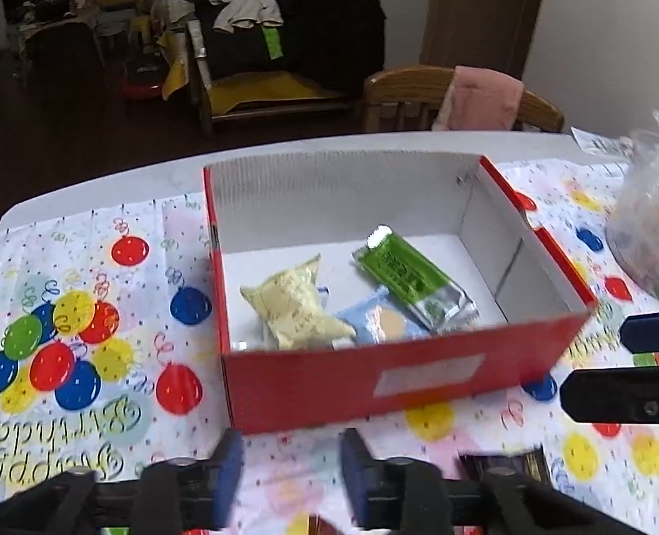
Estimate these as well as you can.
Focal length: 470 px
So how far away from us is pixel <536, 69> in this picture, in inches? The camera is 48.2in from pixel <536, 69>.
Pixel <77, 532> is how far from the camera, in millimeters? Roughly 65mm from the viewpoint.
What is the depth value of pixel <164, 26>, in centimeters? It's roughly 234.5cm from the lens.
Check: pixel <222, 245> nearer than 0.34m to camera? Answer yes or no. No
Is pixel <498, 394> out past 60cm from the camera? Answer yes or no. No
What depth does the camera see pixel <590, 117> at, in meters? About 1.090m.
